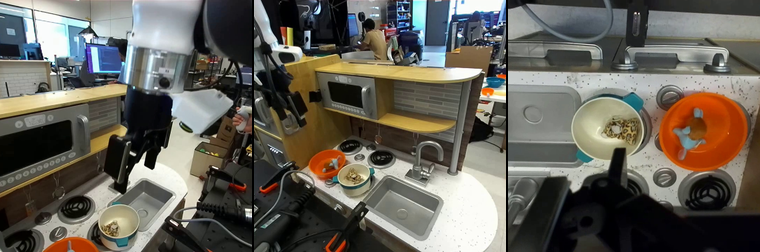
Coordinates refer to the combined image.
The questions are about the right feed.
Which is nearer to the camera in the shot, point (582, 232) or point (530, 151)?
point (582, 232)

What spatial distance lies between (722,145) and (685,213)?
221mm

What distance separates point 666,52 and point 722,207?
0.380m

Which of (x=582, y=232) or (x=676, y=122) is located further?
(x=676, y=122)

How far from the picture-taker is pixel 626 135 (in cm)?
48.2

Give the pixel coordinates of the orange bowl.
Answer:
(726,136)

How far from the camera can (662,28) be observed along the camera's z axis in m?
0.978

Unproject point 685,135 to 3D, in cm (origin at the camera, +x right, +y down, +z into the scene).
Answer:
(9.5, 1.8, 46.9)

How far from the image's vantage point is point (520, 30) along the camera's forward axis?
1.010 m

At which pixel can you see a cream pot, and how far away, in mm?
[591,122], 495 mm

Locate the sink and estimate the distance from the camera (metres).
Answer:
[517, 120], 0.565 metres

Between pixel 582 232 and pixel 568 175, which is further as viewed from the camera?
pixel 568 175

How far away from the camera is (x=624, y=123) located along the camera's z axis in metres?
0.486

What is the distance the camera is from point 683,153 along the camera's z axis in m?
0.476

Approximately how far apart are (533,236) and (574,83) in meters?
0.433

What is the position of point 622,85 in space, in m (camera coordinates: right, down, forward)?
(-0.020, -0.078, 0.493)

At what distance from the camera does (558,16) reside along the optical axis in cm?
98.6

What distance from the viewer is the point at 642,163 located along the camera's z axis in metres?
0.571

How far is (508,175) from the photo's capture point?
574 millimetres

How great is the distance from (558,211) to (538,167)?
50.9 centimetres
